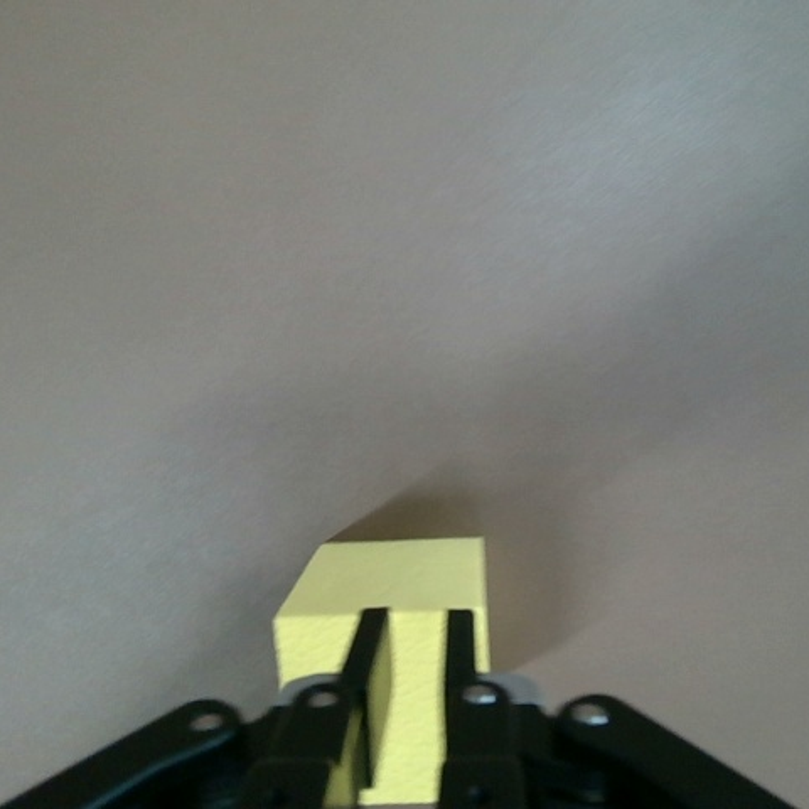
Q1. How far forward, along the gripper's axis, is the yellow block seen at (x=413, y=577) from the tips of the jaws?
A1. 1.9 inches.

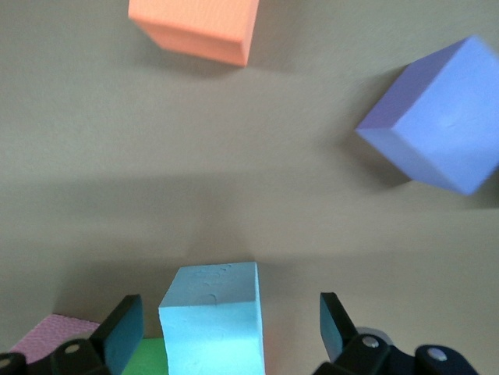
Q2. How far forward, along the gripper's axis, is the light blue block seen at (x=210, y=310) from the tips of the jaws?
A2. 0.5 inches.

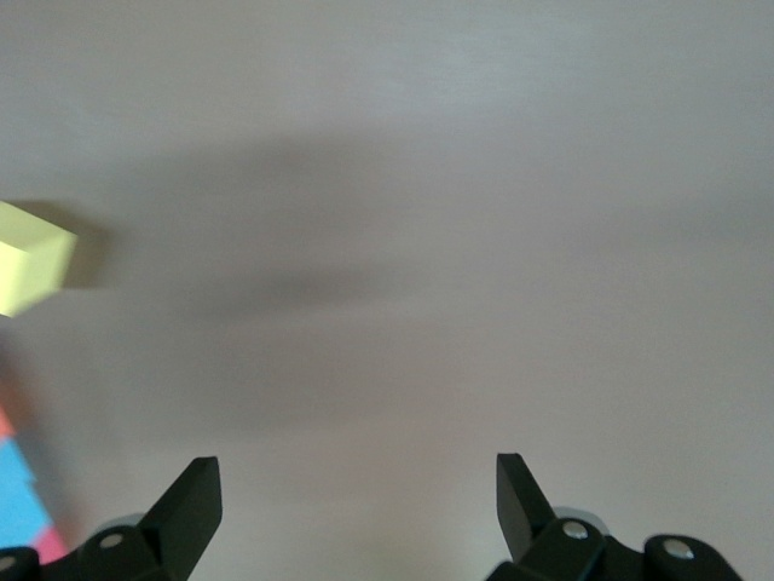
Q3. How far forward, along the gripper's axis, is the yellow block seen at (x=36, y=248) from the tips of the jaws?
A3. 8.3 inches.

